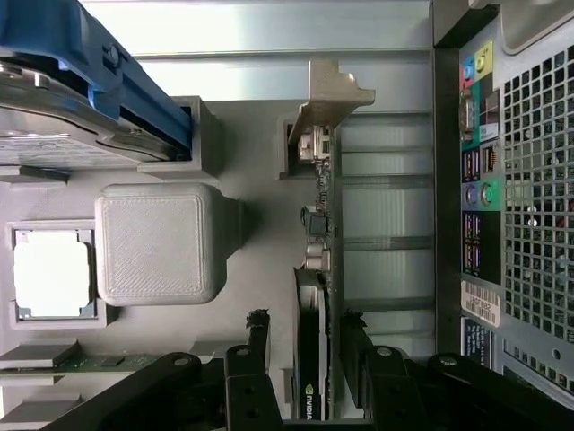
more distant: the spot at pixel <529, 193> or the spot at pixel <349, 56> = spot at pixel <349, 56>
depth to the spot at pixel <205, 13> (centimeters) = 22
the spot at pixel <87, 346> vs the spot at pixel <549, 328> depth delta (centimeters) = 7
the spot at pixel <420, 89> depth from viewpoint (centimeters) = 22
